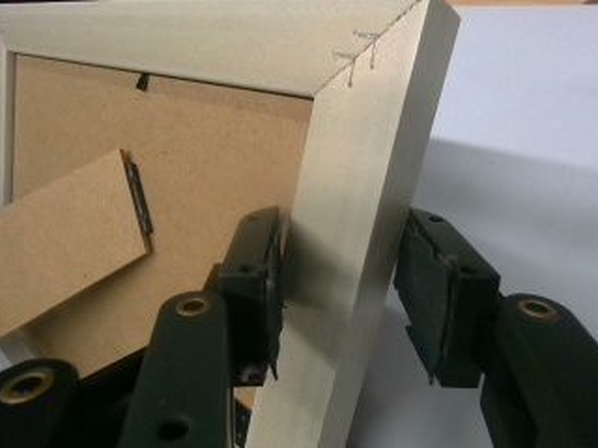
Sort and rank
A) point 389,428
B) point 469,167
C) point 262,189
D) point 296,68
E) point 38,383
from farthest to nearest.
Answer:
point 469,167 > point 389,428 > point 262,189 > point 296,68 > point 38,383

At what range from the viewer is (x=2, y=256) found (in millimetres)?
175

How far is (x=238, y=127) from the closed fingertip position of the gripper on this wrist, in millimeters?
46

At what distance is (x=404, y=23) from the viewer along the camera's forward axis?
0.078m

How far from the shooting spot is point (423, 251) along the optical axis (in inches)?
3.34

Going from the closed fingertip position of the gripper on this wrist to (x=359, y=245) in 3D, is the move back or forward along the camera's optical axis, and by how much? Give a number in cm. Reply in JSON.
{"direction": "back", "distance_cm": 2.4}

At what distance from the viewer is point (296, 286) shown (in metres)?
0.098

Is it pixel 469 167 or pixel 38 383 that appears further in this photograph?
pixel 469 167

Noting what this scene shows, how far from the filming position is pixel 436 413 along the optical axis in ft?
0.503

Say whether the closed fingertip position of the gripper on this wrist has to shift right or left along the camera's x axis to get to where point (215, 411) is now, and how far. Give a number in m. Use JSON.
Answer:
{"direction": "left", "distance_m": 0.019}

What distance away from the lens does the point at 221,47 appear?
11.2 centimetres

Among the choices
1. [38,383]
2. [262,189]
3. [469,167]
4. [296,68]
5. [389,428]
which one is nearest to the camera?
[38,383]

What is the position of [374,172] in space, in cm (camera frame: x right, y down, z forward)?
(1.6, -1.1, 8.4)

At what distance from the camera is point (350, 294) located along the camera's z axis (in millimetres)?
91

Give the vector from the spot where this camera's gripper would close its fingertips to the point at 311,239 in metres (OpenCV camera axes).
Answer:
(-0.006, -0.003, -0.017)

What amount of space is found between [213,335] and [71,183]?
14.1 centimetres

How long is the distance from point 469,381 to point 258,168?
0.076 meters

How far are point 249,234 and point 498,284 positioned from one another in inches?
1.95

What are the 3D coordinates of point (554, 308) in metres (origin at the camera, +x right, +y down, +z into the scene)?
(0.043, 0.014, 0.067)

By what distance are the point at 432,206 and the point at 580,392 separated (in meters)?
0.154

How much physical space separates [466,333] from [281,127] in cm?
6.6

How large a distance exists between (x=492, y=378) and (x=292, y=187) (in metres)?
0.063

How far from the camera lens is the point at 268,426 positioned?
0.111 m

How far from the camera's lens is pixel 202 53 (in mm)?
121

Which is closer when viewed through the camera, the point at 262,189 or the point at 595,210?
the point at 262,189

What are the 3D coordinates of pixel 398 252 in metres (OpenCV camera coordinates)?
(0.025, 0.007, 0.100)
